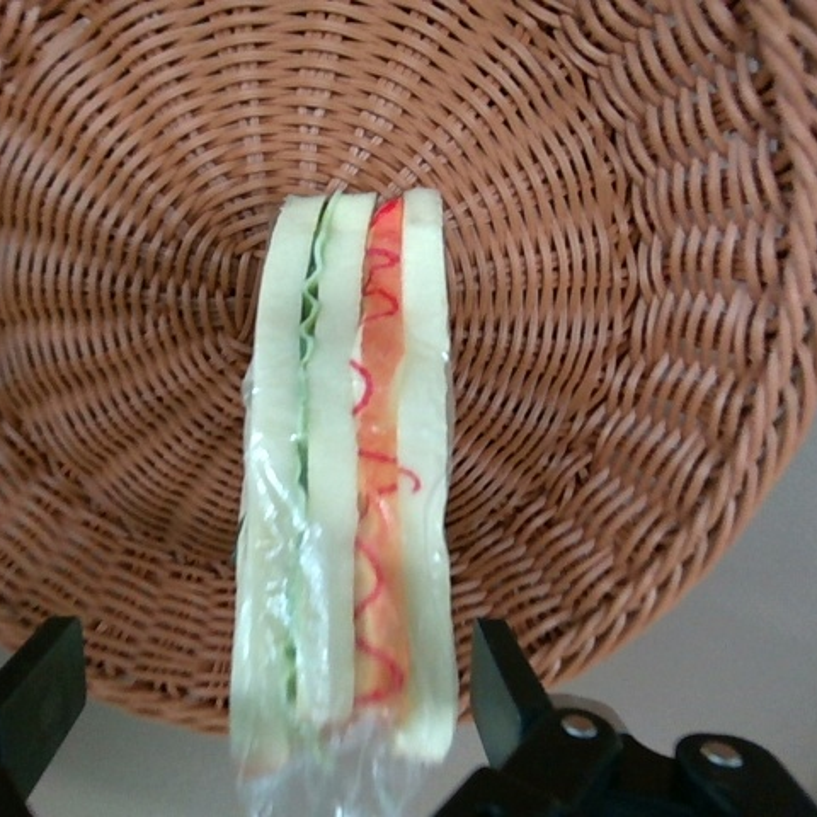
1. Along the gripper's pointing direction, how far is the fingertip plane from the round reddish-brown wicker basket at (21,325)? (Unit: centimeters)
Around 8 centimeters.
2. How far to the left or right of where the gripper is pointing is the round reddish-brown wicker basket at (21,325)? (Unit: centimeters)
Left by 9 centimeters.
